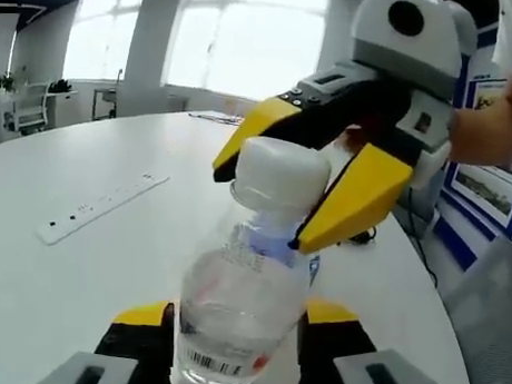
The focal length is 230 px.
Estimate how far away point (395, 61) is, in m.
0.098
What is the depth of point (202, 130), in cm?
101.9
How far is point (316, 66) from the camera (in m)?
2.010
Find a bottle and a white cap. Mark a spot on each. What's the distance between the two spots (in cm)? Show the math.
Bottle: at (245, 286), depth ≈ 7.8 cm
White cap: at (282, 175), depth ≈ 7.0 cm
Gap across the image ≈ 3.9 cm
Depth gap = 7.8 - 7.0 = 0.8 cm
Total distance = √(gap across the image² + depth gap²) = √(3.9² + 0.8²) = 4.0 cm
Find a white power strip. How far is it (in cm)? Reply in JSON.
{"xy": [59, 227], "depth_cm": 25.1}
